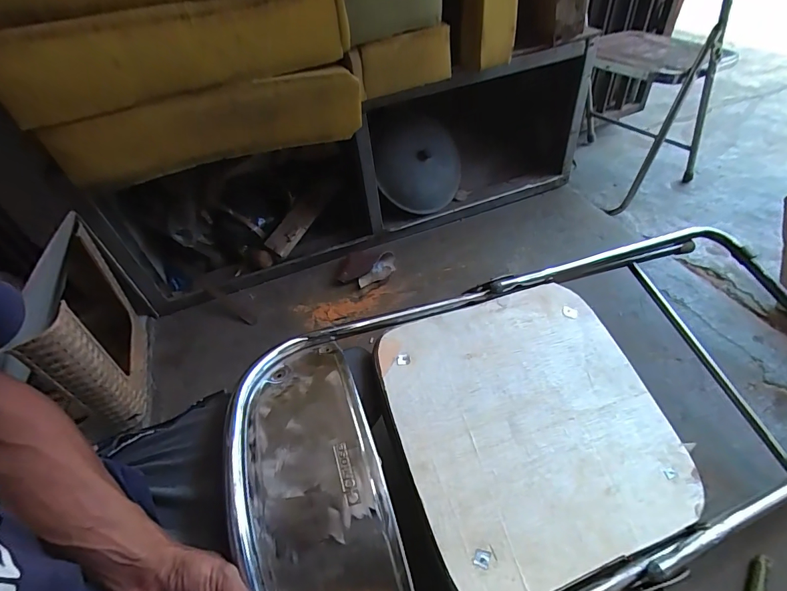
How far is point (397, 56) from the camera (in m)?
0.773
